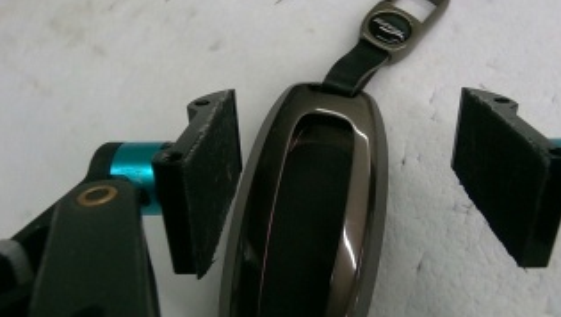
Between the car key at pixel (314, 219) and pixel (143, 107), the distance is 7.6 cm.
Pixel (515, 22) and pixel (29, 45) sit about 18.7 cm from each other.
Relative to the camera, pixel (531, 13) sits at a depth of 14.4 cm.
Pixel (515, 22) has a depth from the camera of 14.3 cm.
From where the picture was taken, the car key at pixel (314, 219) is about 9.8 cm away.
The estimated distance from pixel (31, 145) to pixel (458, 36) is 15.6 cm.
In camera coordinates, pixel (182, 292) has a depth of 11.5 cm.
Pixel (29, 45) has a depth from the camera of 15.0 cm.
